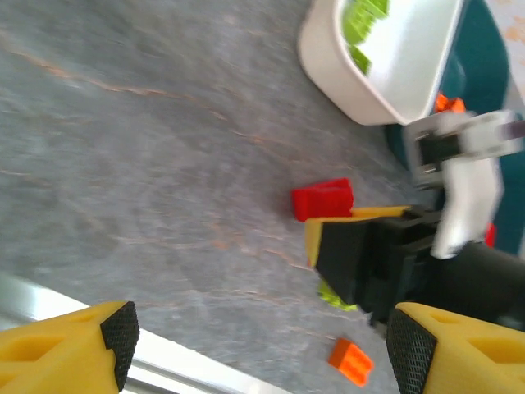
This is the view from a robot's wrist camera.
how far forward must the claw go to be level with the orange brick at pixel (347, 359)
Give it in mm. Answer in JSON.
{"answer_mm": 170}
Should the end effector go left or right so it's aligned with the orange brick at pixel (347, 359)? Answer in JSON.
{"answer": "right"}
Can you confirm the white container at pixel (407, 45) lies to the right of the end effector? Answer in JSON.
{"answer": true}
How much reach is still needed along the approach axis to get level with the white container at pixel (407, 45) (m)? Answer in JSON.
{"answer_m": 0.389}
